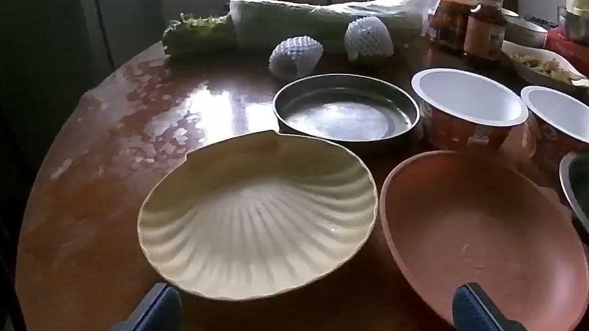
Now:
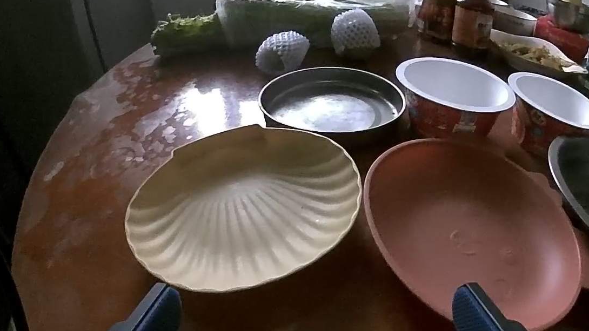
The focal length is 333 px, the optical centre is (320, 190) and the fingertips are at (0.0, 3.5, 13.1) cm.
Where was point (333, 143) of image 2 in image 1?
[349, 152]
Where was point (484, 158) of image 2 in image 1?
[496, 171]
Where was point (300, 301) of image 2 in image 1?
[313, 312]
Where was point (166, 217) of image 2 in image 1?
[177, 222]
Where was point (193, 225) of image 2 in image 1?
[205, 231]
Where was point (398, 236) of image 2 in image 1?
[412, 247]
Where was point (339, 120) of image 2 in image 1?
[352, 128]
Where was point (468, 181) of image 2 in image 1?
[481, 194]
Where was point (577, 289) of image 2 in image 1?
[585, 304]
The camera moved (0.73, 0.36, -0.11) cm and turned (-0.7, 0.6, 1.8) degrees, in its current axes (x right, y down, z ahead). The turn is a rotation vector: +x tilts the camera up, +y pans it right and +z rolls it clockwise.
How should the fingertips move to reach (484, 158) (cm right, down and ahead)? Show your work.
Same point in image 1: (496, 171)
Lens distortion: too large to triangulate
Estimated depth ≈ 22.8 cm
Right of the camera ≈ 12.4 cm
Down from the camera ≈ -2.4 cm
From the fingertips = (right, down, depth) − fingertips = (12.4, -2.4, 22.8) − (0.0, 3.5, 13.1) = (12.4, -5.9, 9.7) cm
Between the fingers? no
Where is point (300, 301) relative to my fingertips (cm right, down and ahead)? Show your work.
Same point in image 1: (313, 312)
Lens distortion: too large to triangulate
Estimated depth ≈ 17.9 cm
Right of the camera ≈ -1.1 cm
Down from the camera ≈ 6.2 cm
From the fingertips = (right, down, depth) − fingertips = (-1.1, 6.2, 17.9) − (0.0, 3.5, 13.1) = (-1.1, 2.7, 4.8) cm
Between the fingers? no
